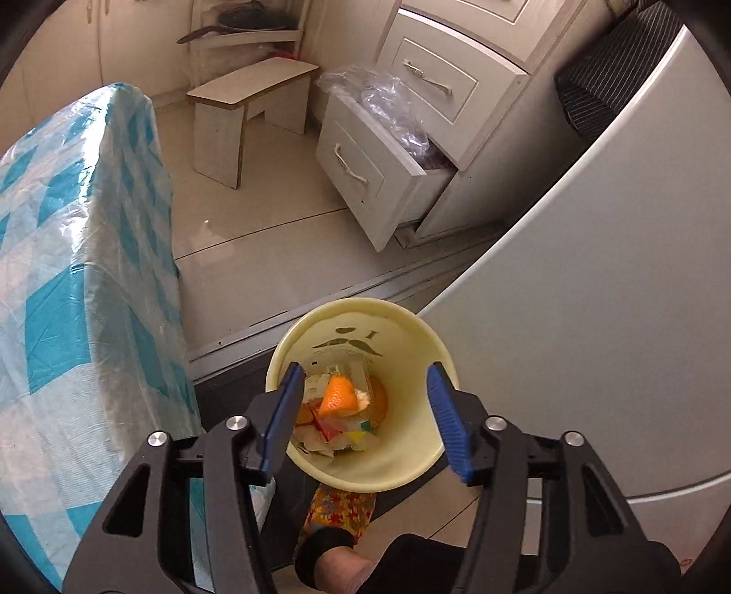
The image puts the pale yellow bin near (411, 462) at a depth of twenty-eight centimetres.
Between pixel (200, 262) and pixel (374, 520), the one lying at greater depth is pixel (200, 262).
Between the open drawer near (366, 169) and pixel (379, 354), the nearer to the camera turns out to be pixel (379, 354).
